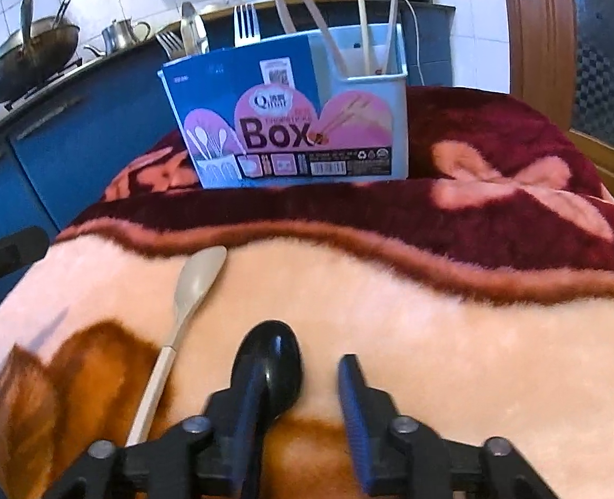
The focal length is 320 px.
| nearer item, point (355, 30) vs point (61, 219) | point (355, 30) |
| nearer item, point (288, 274) vs point (114, 106) | point (288, 274) |
| nearer item, point (133, 326) vs point (272, 354) | point (272, 354) |
